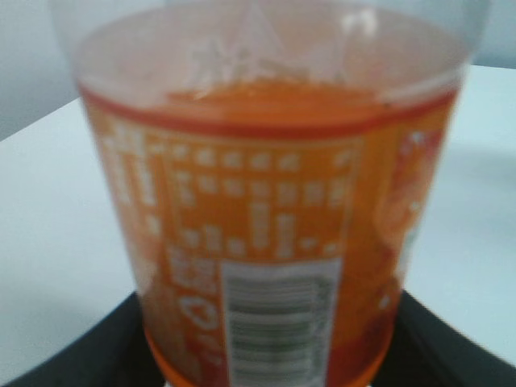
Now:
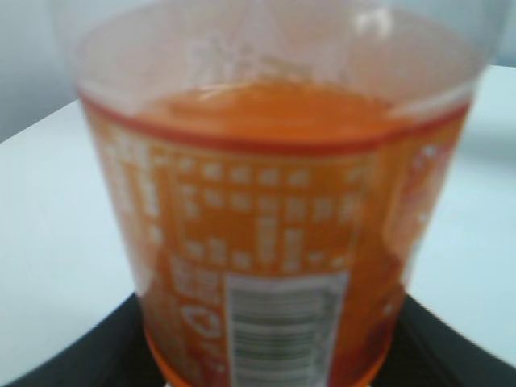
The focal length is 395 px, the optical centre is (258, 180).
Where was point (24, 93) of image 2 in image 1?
[24, 92]
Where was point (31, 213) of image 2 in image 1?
[33, 210]
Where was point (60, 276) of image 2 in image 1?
[63, 271]
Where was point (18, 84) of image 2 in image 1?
[18, 83]
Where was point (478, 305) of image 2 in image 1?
[471, 297]
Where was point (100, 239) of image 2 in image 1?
[101, 235]
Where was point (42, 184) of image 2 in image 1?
[43, 182]
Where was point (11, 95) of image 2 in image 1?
[11, 94]
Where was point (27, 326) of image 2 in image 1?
[31, 321]
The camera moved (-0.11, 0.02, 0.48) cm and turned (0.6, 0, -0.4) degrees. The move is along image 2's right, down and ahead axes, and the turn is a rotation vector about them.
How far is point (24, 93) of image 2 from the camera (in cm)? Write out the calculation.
Same point in image 1: (24, 92)
Lens distortion: small
Corrected for the turn = (24, 92) rotated by (-0.6, 0, 0.4) degrees = (25, 95)
Parallax in y = 95 − 93 = 2 px, too small to triangulate
Depth by eye ≈ 46.0 cm
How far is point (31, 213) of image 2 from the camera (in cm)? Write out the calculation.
Same point in image 1: (33, 210)
Lens distortion: small
Corrected for the turn = (33, 210) rotated by (-0.6, 0, 0.4) degrees = (33, 213)
Parallax in x = 33 − 31 = 2 px, too small to triangulate
Depth by eye ≈ 29.1 cm
